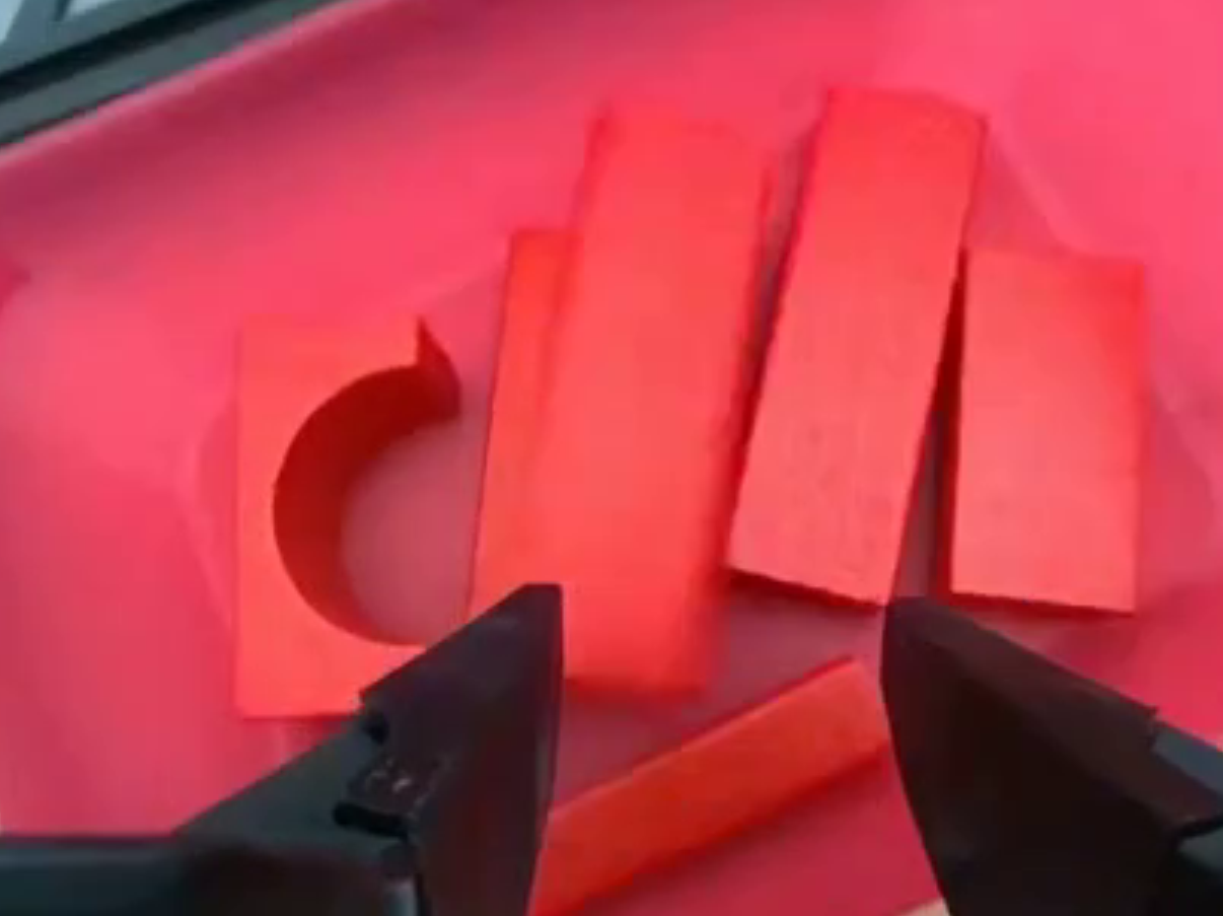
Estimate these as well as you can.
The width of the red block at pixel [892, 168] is 2.3 centimeters.
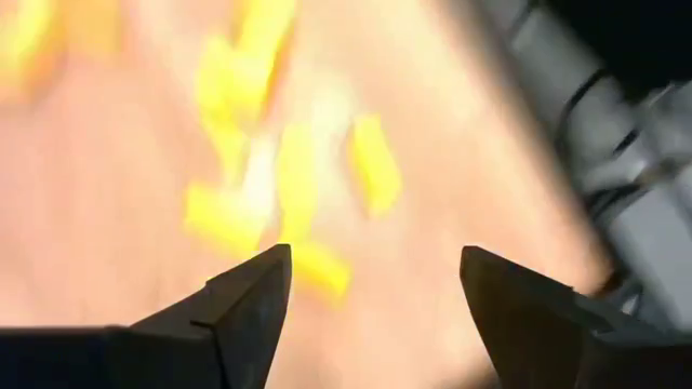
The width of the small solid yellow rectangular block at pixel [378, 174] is 4.2 centimeters.
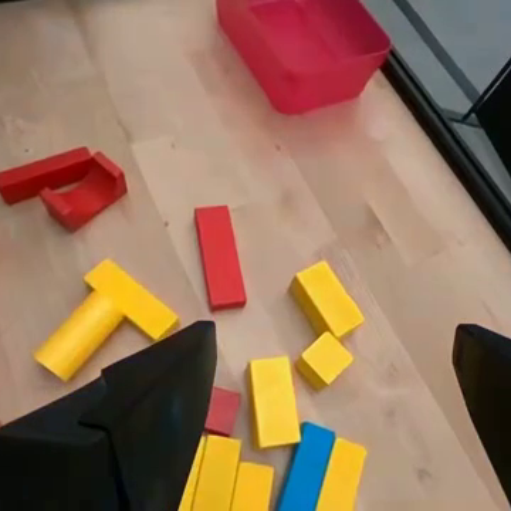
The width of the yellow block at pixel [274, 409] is 2.9 centimeters.
